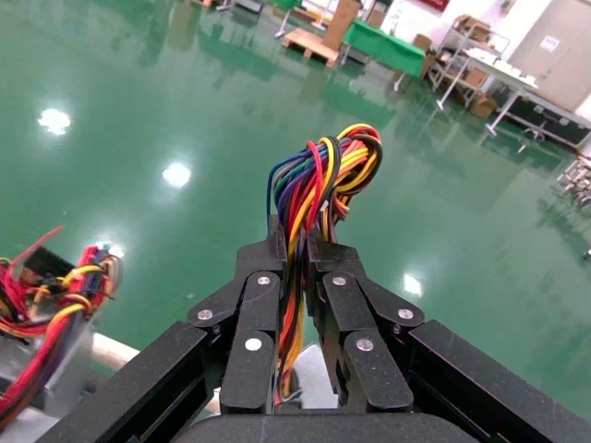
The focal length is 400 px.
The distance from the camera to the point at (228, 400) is 74 millimeters.
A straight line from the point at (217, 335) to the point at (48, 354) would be 225 millimeters long.
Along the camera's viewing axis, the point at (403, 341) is 99 millimeters out.
